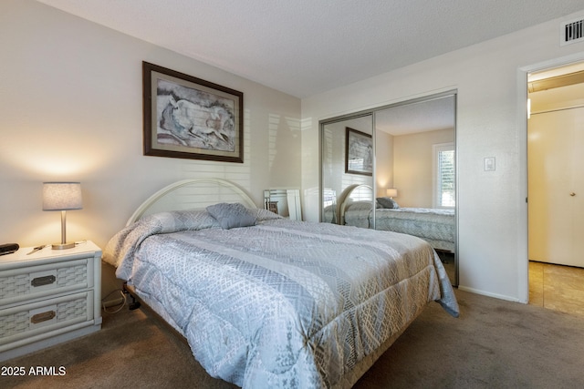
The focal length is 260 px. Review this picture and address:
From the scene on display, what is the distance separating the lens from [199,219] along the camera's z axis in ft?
8.13

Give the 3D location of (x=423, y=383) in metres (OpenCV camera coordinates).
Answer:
(0.71, 1.02, 1.43)

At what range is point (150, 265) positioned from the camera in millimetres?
1829

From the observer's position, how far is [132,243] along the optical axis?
2.08 m

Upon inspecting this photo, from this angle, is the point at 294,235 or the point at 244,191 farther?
the point at 244,191

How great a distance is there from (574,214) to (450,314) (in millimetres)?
2892

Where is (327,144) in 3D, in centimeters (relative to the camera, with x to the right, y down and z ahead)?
(55, -78, 412)

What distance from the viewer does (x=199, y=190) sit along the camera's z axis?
3.01m

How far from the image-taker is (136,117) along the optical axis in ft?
8.53

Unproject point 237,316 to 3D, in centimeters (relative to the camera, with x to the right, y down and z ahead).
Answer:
(-22, 50, 107)

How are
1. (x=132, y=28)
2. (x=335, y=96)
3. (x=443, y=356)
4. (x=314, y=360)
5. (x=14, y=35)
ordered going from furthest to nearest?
1. (x=335, y=96)
2. (x=132, y=28)
3. (x=14, y=35)
4. (x=443, y=356)
5. (x=314, y=360)

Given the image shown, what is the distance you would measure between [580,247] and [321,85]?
13.3 feet

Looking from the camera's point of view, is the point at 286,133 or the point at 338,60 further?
the point at 286,133

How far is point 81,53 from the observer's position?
2.29 meters

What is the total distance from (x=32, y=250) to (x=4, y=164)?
0.68 meters

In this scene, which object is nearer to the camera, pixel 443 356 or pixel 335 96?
pixel 443 356

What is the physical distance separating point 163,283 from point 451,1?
9.71ft

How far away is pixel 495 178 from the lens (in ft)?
8.52

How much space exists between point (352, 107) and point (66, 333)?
3762mm

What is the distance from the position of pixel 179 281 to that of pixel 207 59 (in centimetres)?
258

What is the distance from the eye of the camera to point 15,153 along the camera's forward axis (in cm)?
202

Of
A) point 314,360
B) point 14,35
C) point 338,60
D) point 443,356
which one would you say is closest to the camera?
point 314,360

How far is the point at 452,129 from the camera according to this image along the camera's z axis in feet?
9.53
